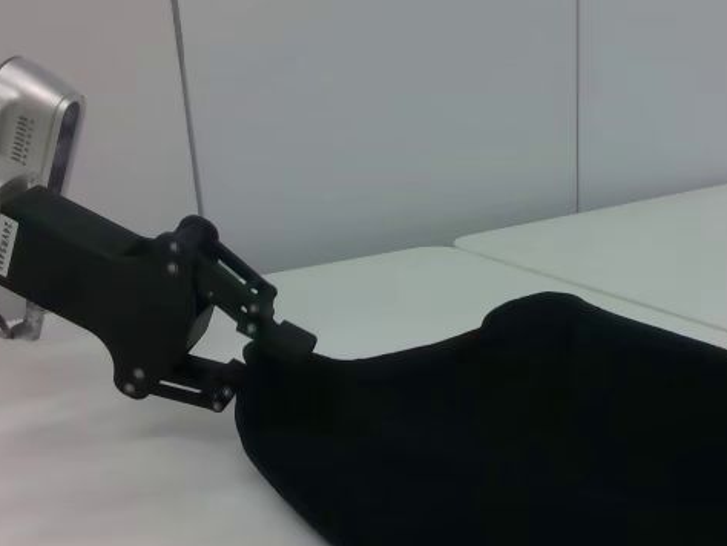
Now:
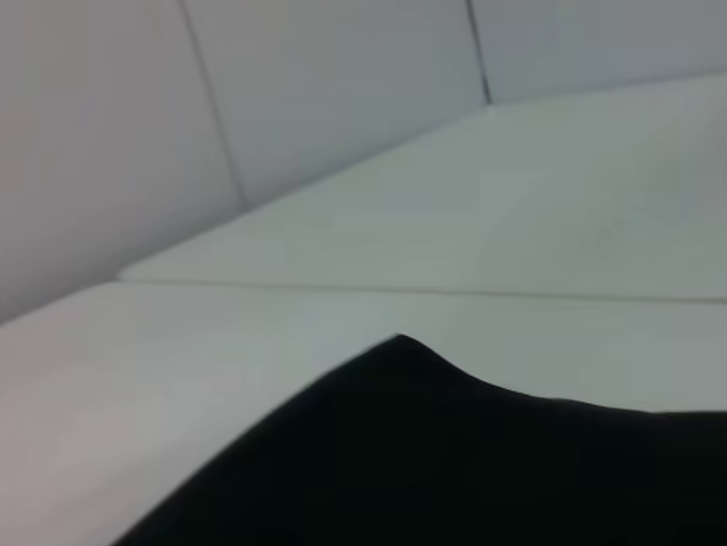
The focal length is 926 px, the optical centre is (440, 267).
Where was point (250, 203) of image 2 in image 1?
[584, 203]
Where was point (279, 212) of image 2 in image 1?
[613, 219]
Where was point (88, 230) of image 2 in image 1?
[436, 192]
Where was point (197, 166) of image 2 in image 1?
[546, 156]
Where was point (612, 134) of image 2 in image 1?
out of view
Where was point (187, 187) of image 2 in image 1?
[532, 174]
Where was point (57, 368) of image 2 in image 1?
[398, 314]
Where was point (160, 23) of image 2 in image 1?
[553, 13]
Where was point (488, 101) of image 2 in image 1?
out of view
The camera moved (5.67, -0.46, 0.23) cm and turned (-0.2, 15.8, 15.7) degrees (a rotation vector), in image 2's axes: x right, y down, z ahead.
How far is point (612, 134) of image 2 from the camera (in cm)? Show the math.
Match in image 1: out of view, so can't triangulate
Estimated depth: about 88.6 cm
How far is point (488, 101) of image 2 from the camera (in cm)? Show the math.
Match in image 1: out of view, so can't triangulate
Estimated depth: about 121.4 cm
